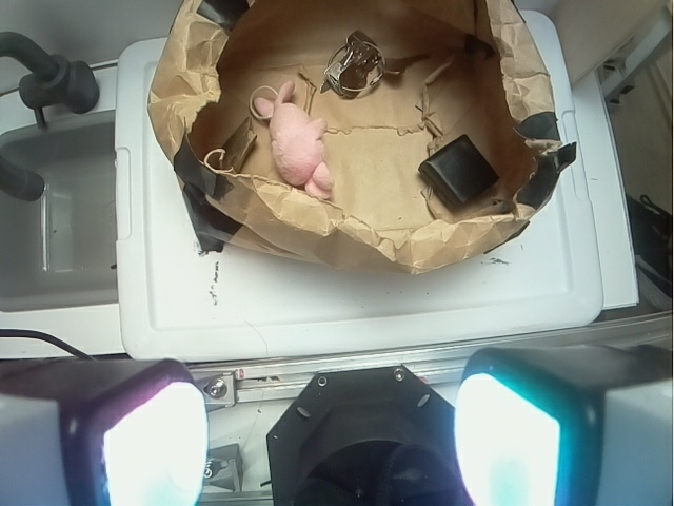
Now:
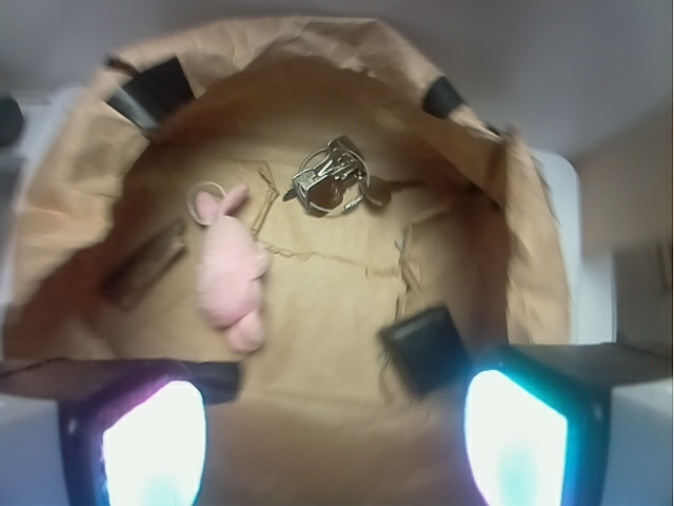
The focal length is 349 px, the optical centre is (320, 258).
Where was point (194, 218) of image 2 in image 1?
[257, 117]
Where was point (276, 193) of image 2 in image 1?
[314, 87]
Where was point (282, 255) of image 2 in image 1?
[330, 133]
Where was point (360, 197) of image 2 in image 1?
[381, 74]
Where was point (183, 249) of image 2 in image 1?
[255, 142]
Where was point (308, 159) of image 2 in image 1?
[332, 56]
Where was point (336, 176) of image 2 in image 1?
[358, 63]
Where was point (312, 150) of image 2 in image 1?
[334, 48]
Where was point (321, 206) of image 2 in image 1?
[352, 88]
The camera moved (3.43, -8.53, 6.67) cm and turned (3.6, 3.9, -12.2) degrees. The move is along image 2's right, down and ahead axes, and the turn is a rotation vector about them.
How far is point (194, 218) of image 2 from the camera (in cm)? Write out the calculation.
Match in image 1: (257, 117)
Lens distortion: small
With the camera's turn undone = (257, 117) rotated by (-3.6, -3.9, 12.2) degrees = (263, 128)
Disparity in y = 128 - 218 = -90 px
Pixels from centre = 128 - 258 = -130 px
Depth = (focal length × move down - pixels from centre × move ahead) / disparity = (349 × (-8.53) - (-130) × 6.67) / (-90) = (-2976.97 - (-867.1)) / (-90) = -2109.87 / (-90) = 23.4 cm
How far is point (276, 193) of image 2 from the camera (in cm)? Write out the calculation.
Match in image 1: (314, 87)
Lens distortion: small
With the camera's turn undone = (314, 87) rotated by (-3.6, -3.9, 12.2) degrees = (324, 113)
Disparity in y = 113 - 193 = -80 px
Pixels from centre = 113 - 258 = -145 px
Depth = (focal length × move down - pixels from centre × move ahead) / disparity = (349 × (-8.53) - (-145) × 6.67) / (-80) = (-2976.97 - (-967.15)) / (-80) = -2009.82 / (-80) = 25.1 cm
